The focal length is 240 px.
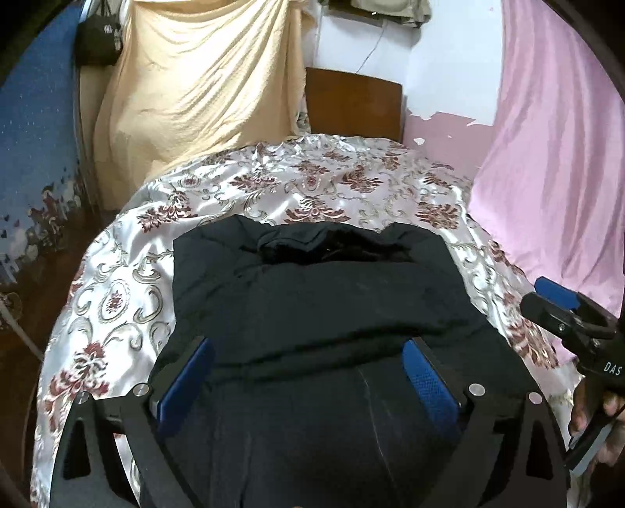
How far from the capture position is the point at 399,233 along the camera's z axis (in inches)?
18.62

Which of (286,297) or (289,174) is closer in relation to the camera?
(286,297)

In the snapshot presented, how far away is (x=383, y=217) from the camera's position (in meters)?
0.61

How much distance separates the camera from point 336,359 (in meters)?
0.25

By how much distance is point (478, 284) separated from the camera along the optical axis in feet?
1.38

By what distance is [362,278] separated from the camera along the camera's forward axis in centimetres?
30.9

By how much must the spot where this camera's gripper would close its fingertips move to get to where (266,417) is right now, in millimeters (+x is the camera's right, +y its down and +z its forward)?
(-43, 112, 78)

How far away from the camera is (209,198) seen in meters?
0.57

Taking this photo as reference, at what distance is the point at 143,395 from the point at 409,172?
1.13 m

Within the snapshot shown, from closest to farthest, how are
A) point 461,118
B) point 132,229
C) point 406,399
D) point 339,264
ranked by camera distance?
point 406,399 < point 339,264 < point 132,229 < point 461,118

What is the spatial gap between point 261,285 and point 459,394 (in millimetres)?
263

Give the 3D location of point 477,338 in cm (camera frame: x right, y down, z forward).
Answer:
(26.6, 10.5, 30.4)

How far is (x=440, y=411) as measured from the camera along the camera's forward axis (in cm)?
6.7

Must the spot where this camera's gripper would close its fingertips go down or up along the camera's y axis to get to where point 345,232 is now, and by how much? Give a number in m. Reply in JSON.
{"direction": "up", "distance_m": 0.095}

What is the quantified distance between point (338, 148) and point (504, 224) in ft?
3.05

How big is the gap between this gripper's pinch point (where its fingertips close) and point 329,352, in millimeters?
135

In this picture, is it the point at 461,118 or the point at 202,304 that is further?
the point at 461,118

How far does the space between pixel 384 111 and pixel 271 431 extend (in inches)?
72.05

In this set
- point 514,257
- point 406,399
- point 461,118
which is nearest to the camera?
point 406,399

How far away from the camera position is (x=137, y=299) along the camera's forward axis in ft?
0.98

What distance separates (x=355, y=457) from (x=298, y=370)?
114mm

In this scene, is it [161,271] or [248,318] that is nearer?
[248,318]

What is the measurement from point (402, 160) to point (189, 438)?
4.047 ft

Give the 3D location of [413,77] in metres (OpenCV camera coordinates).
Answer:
(0.757, -1.418, 1.208)

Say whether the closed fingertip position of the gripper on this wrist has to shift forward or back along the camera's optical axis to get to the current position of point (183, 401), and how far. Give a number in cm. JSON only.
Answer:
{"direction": "back", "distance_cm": 5.8}

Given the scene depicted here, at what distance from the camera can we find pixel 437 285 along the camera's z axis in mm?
355

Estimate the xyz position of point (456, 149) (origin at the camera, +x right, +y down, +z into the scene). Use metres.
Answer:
(0.822, -0.684, 1.032)
